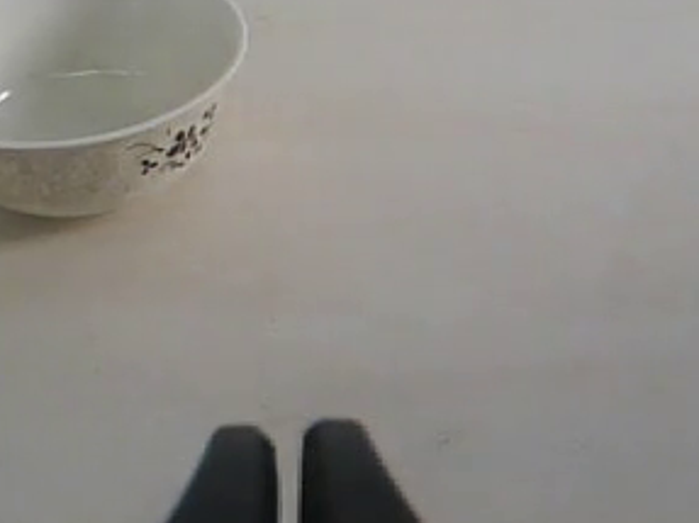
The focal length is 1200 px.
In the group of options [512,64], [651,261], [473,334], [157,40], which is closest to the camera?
[473,334]

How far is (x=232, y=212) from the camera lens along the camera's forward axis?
425 millimetres

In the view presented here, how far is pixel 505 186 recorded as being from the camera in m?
0.44

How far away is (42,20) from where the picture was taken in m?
0.46

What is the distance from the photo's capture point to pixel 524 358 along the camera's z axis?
371 mm

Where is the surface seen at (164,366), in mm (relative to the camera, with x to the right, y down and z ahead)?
(-56, 32, 366)

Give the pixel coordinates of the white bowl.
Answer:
[69,86]

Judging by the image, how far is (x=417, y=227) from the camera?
1.379 ft

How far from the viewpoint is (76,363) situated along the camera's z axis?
0.37 meters

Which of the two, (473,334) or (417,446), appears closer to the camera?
(417,446)

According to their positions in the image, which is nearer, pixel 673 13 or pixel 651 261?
pixel 651 261

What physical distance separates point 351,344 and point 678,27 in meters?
0.25

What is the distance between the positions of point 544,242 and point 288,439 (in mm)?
312

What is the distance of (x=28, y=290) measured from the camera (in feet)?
1.29

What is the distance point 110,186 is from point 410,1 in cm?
21.7

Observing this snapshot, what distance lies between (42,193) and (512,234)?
160mm

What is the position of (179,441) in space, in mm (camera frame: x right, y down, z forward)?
(-49, 51, 343)

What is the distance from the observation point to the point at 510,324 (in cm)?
38.2
